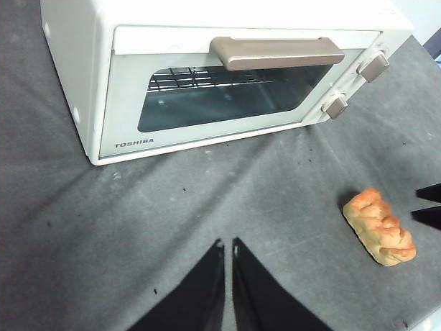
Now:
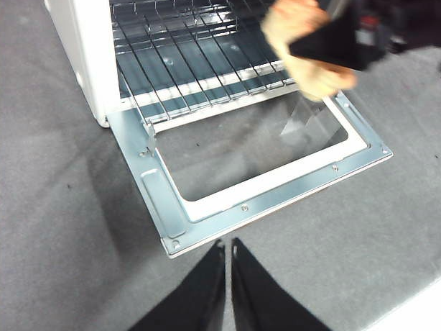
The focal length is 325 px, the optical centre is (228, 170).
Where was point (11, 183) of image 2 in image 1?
out of view
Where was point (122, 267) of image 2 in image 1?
[98, 317]
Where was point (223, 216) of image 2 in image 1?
hidden
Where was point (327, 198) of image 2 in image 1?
[303, 253]
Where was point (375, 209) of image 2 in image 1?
[344, 266]
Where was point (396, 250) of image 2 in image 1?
[362, 309]
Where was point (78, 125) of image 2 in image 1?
[64, 157]
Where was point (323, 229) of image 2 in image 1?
[298, 284]
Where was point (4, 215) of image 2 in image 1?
out of view
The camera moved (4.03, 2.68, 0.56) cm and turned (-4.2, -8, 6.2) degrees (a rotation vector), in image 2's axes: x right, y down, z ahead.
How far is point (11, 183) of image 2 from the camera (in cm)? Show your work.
In image 1: out of view, so can't triangulate
Estimated depth ~ 32.4 cm
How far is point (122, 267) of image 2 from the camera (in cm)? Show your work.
In image 1: (98, 317)
Lens distortion: small
With the camera's turn undone = (98, 317) rotated by (4.2, 8, -6.2) degrees = (165, 294)
Disparity in x = 165 - 122 = 43 px
Pixels from centre = 165 - 228 = -63 px
Depth = (focal length * move right - pixels from centre * move ahead) / disparity = (325 * 4.03 - (-63) * 0.56) / 43 = (1309.75 - (-35.28)) / 43 = 1345.03 / 43 = 31.3 cm
